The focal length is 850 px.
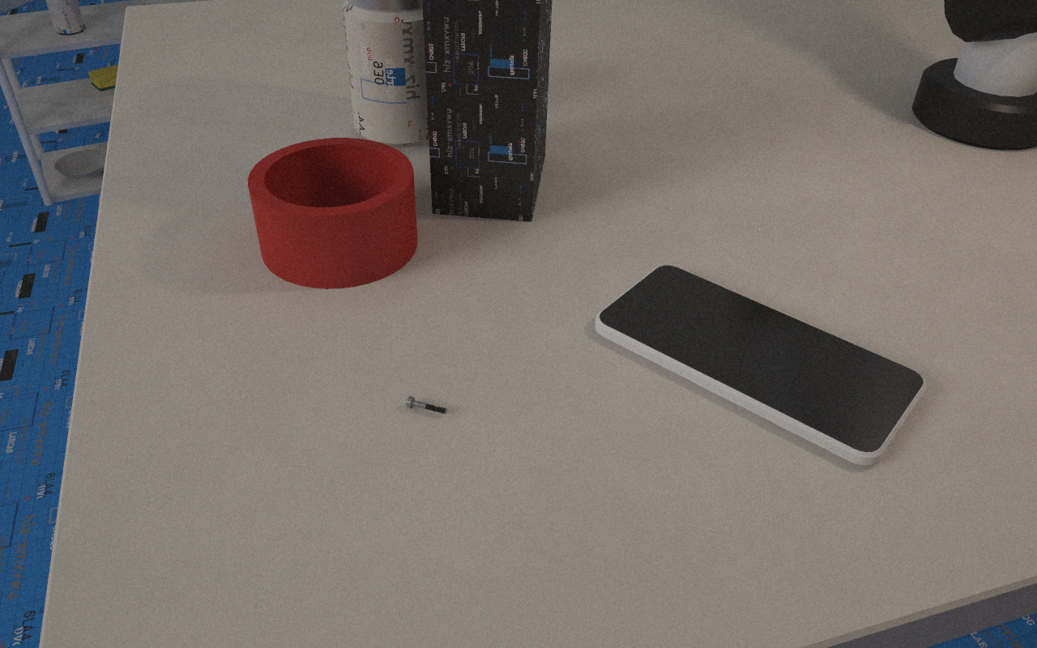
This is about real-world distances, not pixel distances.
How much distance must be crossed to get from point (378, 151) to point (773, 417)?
0.910 ft

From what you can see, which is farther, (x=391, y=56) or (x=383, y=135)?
(x=383, y=135)

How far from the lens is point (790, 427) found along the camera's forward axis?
15.68 inches

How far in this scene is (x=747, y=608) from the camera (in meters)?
0.33

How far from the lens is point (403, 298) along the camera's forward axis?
47.8 centimetres

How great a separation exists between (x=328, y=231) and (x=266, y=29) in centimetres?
44.3

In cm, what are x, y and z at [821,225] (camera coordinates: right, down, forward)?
(19.6, -6.4, 55.0)

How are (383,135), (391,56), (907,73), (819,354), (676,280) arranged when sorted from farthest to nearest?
(907,73) > (383,135) > (391,56) > (676,280) > (819,354)

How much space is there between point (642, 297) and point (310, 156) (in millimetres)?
221

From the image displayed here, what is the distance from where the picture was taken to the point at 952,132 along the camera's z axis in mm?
648

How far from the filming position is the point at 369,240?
0.47m

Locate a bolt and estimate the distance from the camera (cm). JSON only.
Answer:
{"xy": [424, 405], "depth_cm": 40.4}

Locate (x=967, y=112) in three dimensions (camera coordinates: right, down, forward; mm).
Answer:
(335, -158, 633)

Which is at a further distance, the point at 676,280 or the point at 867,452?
the point at 676,280

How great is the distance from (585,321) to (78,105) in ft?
6.81

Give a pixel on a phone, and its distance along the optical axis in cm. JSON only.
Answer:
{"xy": [766, 362], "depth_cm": 42.8}

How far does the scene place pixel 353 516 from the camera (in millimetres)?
357

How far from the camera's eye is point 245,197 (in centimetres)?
56.2

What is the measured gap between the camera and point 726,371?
1.385 feet
